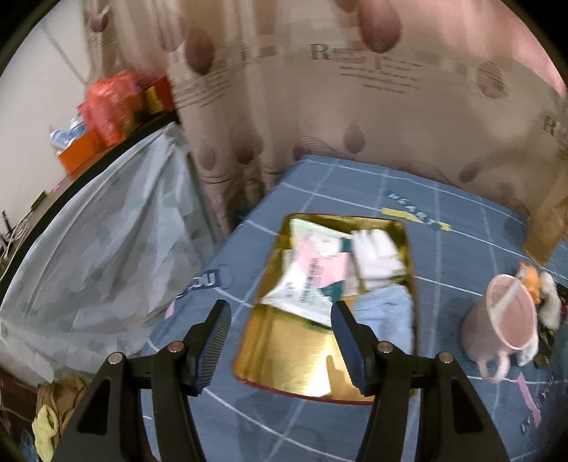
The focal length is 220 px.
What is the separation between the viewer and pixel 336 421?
0.17 m

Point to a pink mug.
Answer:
(504, 323)

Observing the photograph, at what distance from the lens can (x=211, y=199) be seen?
65.3cm

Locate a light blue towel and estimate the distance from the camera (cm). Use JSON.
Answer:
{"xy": [387, 320], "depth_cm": 20.3}

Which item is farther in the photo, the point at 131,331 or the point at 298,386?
the point at 131,331

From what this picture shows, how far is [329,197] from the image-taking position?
409 mm

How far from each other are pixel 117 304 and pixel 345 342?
0.73 metres

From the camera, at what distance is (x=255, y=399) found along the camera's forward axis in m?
0.20

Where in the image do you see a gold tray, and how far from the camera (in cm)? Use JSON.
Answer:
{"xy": [284, 359], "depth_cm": 22.9}

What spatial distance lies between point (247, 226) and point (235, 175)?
0.36 metres

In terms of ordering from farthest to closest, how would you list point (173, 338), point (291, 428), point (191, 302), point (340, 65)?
1. point (340, 65)
2. point (191, 302)
3. point (173, 338)
4. point (291, 428)

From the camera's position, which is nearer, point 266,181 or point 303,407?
point 303,407

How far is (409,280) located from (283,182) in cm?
32.2

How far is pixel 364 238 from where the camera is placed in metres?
0.29

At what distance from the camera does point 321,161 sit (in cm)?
50.3

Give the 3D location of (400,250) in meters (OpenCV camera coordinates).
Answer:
(0.167, 0.007, 0.270)

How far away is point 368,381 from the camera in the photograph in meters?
0.06

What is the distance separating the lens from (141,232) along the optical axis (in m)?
0.58

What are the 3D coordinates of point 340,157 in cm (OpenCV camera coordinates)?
(15.4, -22.2, 50.7)
